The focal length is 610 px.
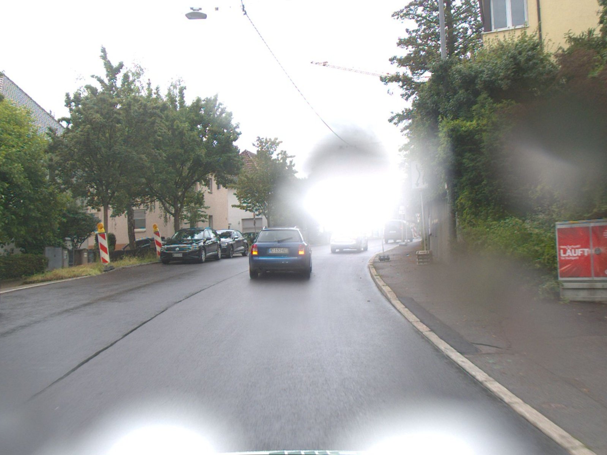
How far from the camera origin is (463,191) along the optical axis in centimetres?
1532

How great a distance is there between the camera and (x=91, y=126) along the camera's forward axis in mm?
23045

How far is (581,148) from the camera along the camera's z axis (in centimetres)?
1125

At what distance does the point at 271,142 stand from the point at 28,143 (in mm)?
25781

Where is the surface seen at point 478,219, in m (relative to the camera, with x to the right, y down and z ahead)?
(4.22, -0.18, 14.92)

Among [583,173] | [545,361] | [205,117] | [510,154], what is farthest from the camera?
[205,117]

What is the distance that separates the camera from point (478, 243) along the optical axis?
13.4 m

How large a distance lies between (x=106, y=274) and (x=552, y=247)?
46.6 ft

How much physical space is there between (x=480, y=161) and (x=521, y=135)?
154 cm

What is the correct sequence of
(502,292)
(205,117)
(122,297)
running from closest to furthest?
1. (502,292)
2. (122,297)
3. (205,117)

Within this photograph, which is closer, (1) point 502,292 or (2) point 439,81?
(1) point 502,292

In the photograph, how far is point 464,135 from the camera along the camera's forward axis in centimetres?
1468

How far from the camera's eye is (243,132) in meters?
33.6

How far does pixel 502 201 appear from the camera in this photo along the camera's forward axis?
14272 millimetres

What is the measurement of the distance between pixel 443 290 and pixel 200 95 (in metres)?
22.6

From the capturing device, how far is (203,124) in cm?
3396

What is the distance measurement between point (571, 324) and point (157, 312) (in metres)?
6.46

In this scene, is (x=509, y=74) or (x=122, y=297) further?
(x=509, y=74)

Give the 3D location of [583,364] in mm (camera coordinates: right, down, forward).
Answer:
(2918, 1358, 6482)

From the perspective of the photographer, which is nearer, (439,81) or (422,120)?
(439,81)

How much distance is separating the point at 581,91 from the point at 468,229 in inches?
196

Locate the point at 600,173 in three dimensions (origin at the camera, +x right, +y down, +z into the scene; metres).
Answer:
(5.04, -0.88, 10.56)

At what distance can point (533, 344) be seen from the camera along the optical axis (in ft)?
24.8
